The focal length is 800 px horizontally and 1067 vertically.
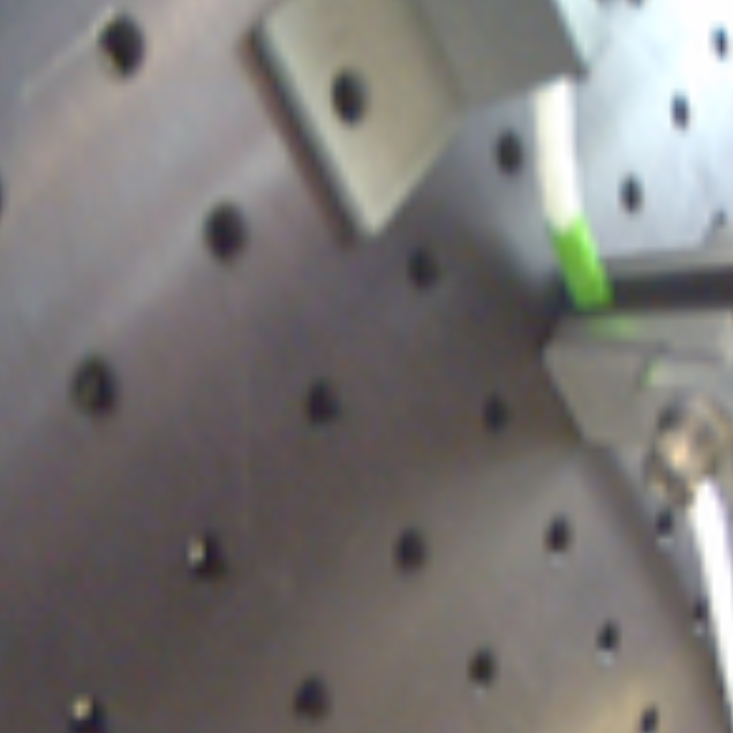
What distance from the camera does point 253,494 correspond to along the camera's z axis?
113 mm

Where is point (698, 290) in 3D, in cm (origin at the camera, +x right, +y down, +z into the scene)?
(5.4, -0.9, 12.2)

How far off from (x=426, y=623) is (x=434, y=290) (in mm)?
42

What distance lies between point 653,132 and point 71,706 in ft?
0.456

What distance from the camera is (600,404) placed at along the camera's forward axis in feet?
0.434

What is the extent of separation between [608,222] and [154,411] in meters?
0.094

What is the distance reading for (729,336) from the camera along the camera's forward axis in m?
0.105

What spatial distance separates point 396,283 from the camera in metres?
0.126

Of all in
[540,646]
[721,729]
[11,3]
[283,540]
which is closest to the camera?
[11,3]

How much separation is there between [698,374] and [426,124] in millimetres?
51

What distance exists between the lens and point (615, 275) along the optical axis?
0.138 m

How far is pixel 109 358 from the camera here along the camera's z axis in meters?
0.101

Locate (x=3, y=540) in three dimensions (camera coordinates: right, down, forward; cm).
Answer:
(-4.7, 1.7, 9.4)

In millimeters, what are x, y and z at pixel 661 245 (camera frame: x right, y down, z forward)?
(63, -20, 162)

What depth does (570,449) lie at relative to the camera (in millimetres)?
148

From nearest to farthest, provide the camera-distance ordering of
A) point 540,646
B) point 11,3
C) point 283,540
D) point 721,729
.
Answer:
point 11,3 < point 283,540 < point 540,646 < point 721,729

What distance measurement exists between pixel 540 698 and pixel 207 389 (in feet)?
0.266

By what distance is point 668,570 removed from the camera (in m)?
0.167

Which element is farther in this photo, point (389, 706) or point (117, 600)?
point (389, 706)

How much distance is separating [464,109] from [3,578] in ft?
0.290

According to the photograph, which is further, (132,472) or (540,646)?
(540,646)

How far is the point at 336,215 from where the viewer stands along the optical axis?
0.392 ft
